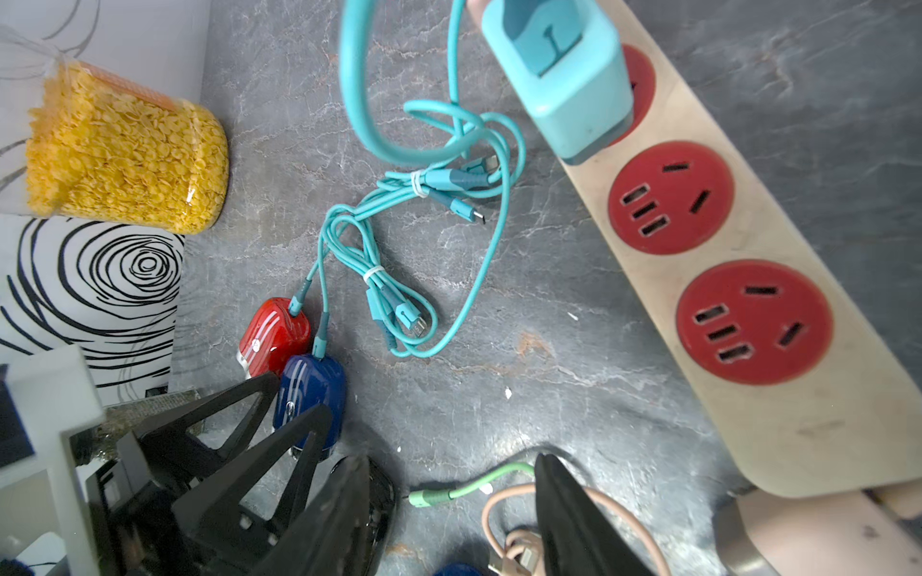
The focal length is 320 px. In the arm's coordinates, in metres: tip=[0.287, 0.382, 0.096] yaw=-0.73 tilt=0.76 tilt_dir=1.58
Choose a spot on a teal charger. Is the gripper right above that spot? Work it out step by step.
Teal charger: pixel (555, 42)
Where the gripper would land: (542, 402)
Gap right in the picture ≈ 0.034 m
Gap up in the picture ≈ 0.104 m
Picture right, in the arm's axes = (cos(yaw), sin(yaw)) = (cos(-0.73), sin(-0.73)) = (0.745, -0.667)
Picture up, in the arm's axes = (-sin(yaw), cos(yaw)) = (0.667, 0.745)
Move = gap right × picture right + gap up × picture up = 0.034 × (0.745, -0.667) + 0.104 × (0.667, 0.745) = (0.095, 0.055) m
New position = tip + move = (0.287, 0.382) + (0.095, 0.055) = (0.382, 0.437) m
Length of the move = √(0.095² + 0.055²) = 0.110 m
Lined up (within 0.02 m)? 0.110 ≥ 0.02, so no
